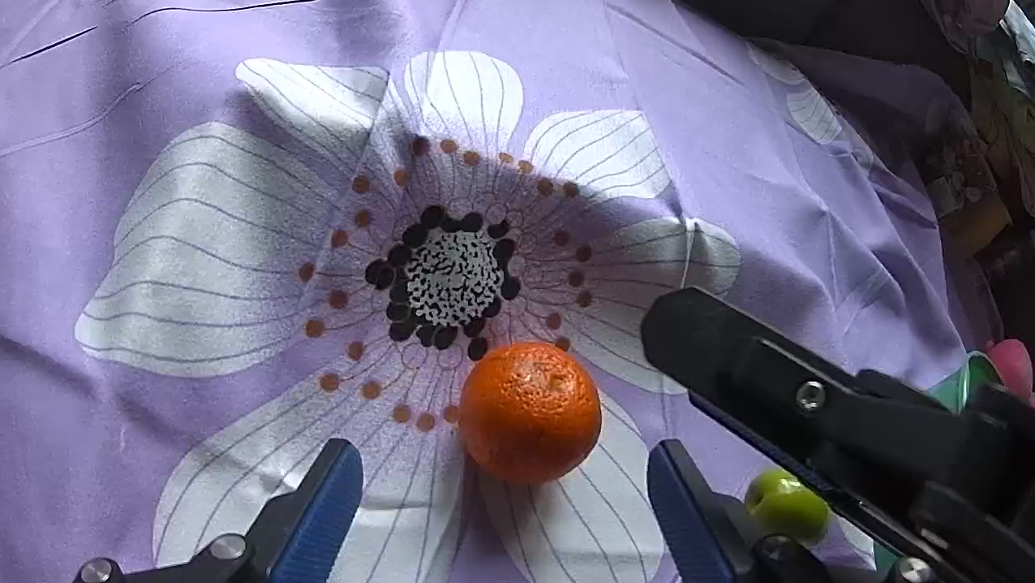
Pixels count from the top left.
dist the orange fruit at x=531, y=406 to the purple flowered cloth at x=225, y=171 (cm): 11.7
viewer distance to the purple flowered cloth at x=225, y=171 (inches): 5.2
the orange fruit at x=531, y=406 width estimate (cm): 4.0
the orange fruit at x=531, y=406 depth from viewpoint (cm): 13.2
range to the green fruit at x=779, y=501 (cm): 16.4
